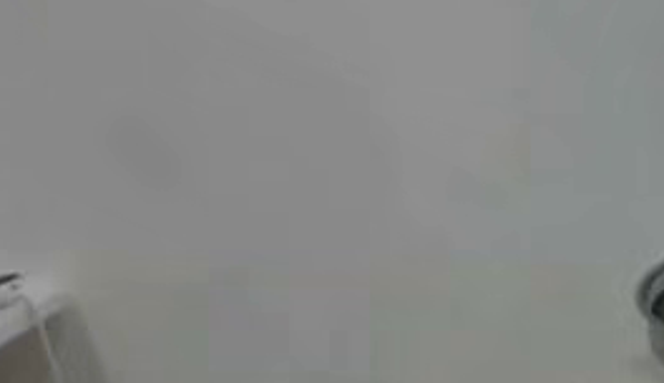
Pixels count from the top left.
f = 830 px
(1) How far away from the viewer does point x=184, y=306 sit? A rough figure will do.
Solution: 74 cm
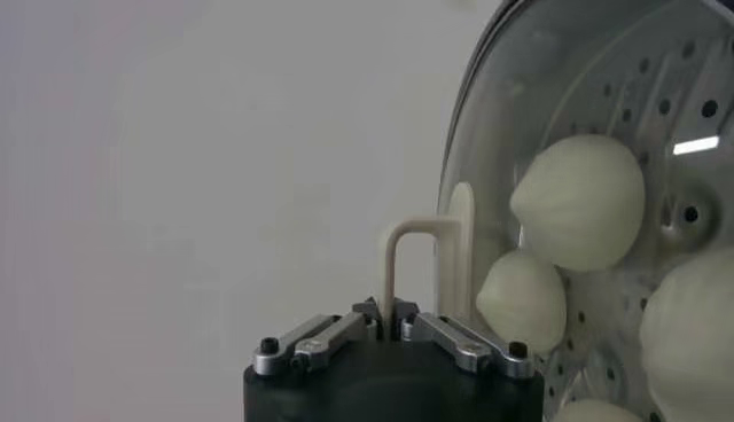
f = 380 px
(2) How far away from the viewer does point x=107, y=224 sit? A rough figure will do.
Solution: 48 cm
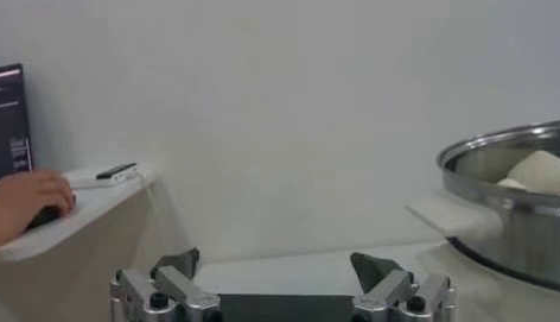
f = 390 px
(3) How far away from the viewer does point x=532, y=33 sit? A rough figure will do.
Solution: 63 cm
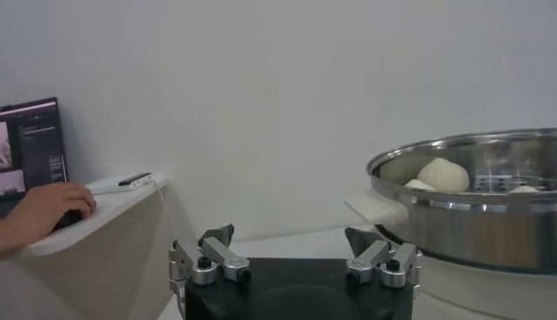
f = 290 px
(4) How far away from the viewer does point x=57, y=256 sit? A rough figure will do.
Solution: 81 cm
